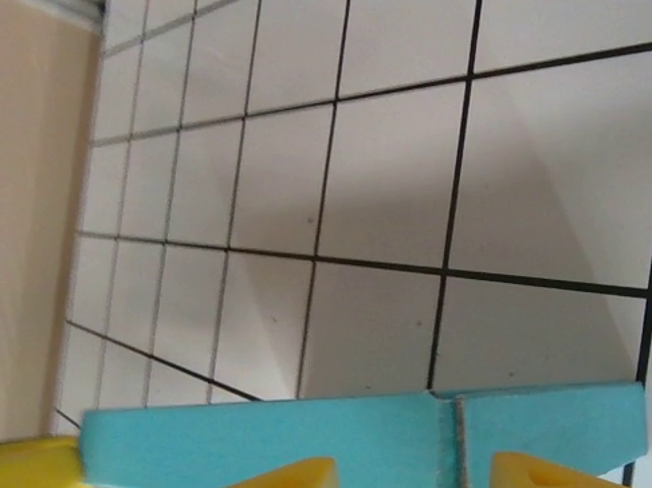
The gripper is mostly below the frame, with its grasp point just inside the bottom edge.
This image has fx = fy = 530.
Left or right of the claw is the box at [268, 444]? left
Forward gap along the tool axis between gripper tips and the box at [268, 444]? about 41 mm
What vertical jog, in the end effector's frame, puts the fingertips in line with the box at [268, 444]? down 30 mm
